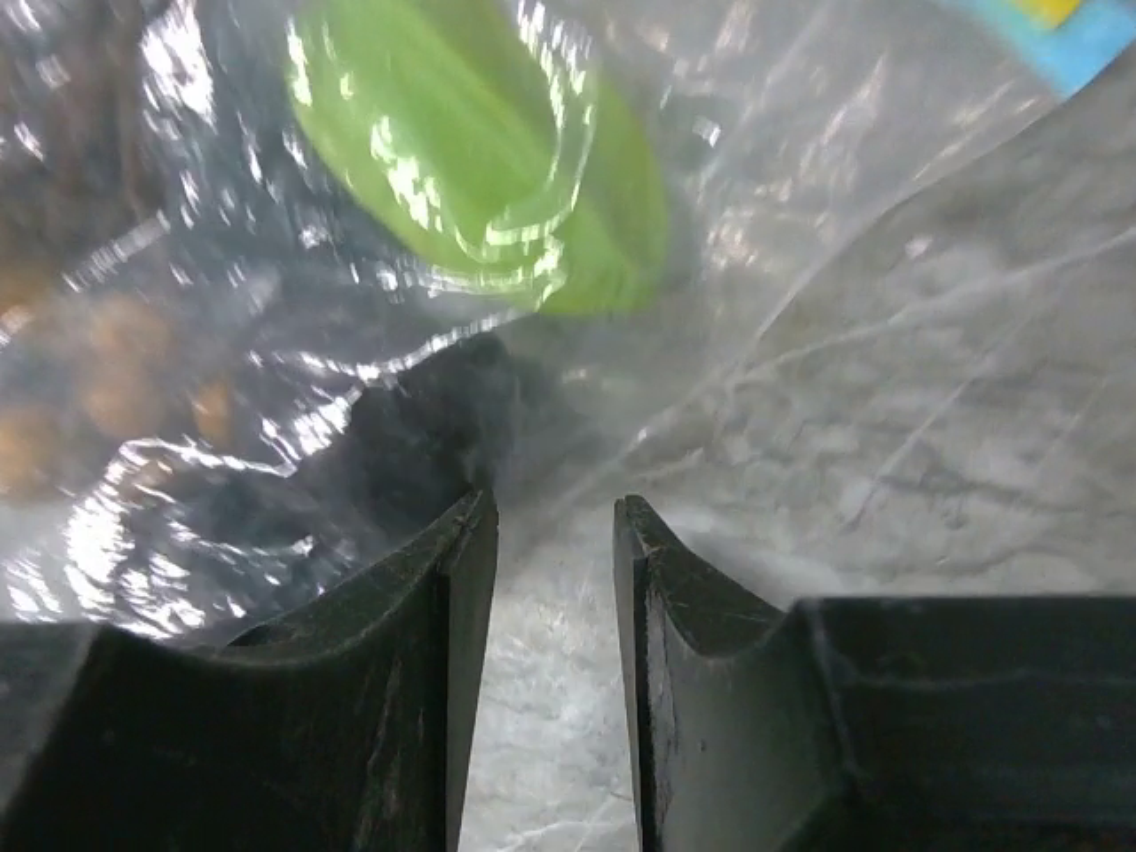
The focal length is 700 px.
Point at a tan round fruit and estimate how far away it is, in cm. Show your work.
Location: (29, 426)
Opposite edges: (31, 405), (31, 497)
Size in the image = 497 − 405 = 92 px
Physical size ≈ 3.2 cm
Distance = focal length × physical size ÷ size in the image = 700 × 3.2 ÷ 92 = 24.3 cm
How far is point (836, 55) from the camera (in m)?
0.155
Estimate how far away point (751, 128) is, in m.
0.162
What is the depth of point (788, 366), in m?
0.161
